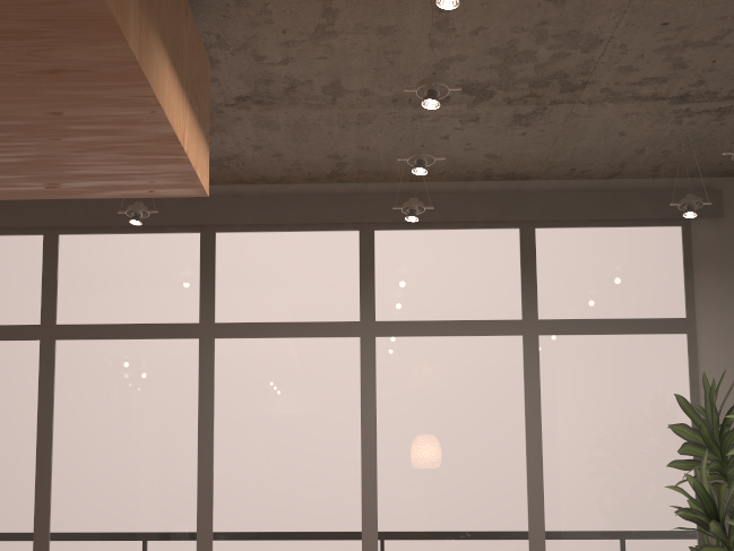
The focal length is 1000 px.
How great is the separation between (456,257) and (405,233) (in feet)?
1.17

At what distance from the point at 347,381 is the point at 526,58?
7.81ft

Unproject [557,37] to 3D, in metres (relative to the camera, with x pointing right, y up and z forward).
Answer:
(0.84, 1.04, 4.55)

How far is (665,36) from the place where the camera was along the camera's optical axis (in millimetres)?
4569

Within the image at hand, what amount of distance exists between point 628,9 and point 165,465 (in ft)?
12.2

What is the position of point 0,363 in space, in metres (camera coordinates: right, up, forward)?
(-2.33, -0.56, 6.25)

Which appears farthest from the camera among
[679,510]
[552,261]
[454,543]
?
[552,261]

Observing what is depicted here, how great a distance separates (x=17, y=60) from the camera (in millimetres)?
2852

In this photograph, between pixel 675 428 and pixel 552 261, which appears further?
pixel 552 261

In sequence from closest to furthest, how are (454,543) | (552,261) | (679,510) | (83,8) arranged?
(83,8) < (679,510) < (454,543) < (552,261)

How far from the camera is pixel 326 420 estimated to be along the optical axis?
243 inches

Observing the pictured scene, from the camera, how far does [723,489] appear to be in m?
5.18

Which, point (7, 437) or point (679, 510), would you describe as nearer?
point (679, 510)

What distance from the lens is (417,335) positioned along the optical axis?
6286 millimetres

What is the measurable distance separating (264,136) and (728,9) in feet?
8.18

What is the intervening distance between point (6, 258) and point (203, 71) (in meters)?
2.96

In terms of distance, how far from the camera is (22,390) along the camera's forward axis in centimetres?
621

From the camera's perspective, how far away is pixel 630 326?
248 inches

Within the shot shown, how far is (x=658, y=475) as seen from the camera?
20.0 feet

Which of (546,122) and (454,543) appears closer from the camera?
(546,122)

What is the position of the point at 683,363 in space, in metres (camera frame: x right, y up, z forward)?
(1.96, -0.55, 6.25)

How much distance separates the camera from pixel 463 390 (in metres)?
6.21

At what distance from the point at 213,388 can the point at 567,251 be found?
240 cm
